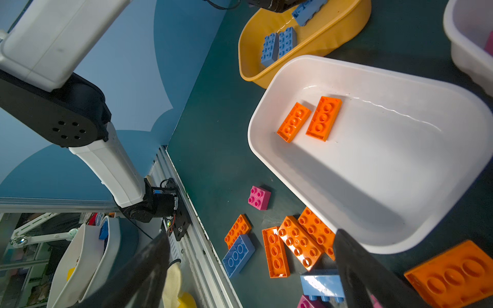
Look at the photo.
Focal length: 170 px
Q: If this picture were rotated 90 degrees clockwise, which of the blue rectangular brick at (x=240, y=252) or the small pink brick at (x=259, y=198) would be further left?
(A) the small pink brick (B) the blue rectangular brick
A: B
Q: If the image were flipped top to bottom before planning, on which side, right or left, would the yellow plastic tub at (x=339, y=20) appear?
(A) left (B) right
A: B
